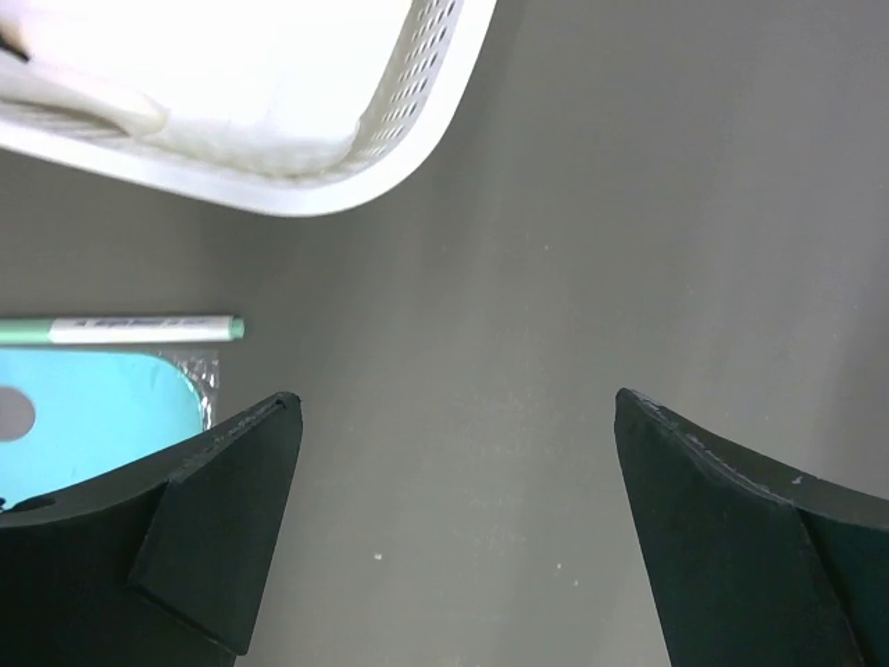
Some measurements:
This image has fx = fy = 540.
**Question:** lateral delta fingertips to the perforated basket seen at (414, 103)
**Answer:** Left 0.7 inches

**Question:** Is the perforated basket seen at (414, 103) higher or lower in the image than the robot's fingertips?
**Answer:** Higher

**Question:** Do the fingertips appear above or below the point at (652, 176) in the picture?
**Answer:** Below

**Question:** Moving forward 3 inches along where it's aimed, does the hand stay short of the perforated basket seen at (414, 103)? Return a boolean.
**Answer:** True

